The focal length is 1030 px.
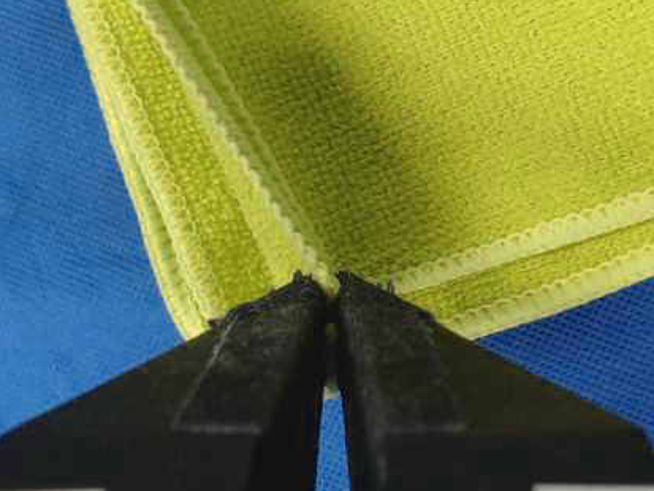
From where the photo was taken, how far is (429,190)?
0.620 ft

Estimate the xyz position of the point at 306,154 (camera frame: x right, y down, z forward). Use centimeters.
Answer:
(-0.4, -1.7, 19.0)

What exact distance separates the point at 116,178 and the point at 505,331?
8.4 centimetres

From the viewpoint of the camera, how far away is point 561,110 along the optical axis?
0.188 metres

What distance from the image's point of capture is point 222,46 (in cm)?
19.0

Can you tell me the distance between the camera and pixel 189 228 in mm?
186

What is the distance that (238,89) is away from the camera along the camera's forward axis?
19.0 cm

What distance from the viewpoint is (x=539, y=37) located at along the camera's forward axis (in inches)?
7.39

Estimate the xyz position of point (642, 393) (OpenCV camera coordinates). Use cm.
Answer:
(6.1, 2.9, 19.8)

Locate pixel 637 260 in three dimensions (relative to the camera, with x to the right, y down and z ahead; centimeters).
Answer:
(5.6, 0.3, 18.6)

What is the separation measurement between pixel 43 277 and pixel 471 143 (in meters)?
0.091

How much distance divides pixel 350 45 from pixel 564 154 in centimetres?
4.4

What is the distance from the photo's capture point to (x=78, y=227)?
0.691ft

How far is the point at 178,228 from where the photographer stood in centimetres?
18.7

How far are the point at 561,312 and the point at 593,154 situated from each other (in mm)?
32

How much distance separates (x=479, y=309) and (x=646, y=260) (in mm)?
32

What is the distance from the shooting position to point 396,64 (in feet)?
0.623
